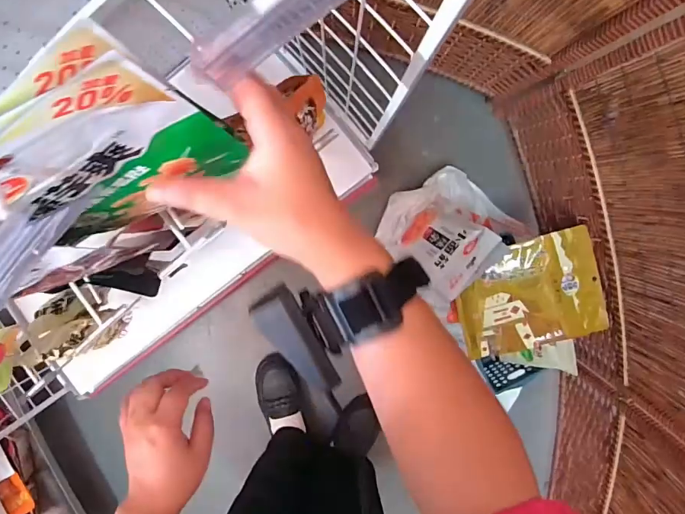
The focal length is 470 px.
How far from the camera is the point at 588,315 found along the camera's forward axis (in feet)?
2.288

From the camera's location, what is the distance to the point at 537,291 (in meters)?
0.745

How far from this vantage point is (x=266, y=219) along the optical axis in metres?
0.251

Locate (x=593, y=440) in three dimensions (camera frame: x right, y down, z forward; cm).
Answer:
(50.6, 32.8, 76.0)

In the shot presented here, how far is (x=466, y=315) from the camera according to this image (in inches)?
31.26

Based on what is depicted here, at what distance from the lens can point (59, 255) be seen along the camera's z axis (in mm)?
247

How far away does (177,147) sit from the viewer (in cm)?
23.6

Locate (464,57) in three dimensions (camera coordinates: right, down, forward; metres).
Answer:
(0.219, -0.331, 0.720)

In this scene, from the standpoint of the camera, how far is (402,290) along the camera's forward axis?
263mm

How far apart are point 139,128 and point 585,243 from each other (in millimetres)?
697

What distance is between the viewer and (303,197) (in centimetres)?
25.7

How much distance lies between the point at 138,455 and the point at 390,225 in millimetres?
650

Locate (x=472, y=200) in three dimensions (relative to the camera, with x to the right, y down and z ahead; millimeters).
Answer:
(257, -111, 893)

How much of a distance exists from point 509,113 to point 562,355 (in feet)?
1.443

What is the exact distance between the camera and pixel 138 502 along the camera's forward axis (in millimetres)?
311
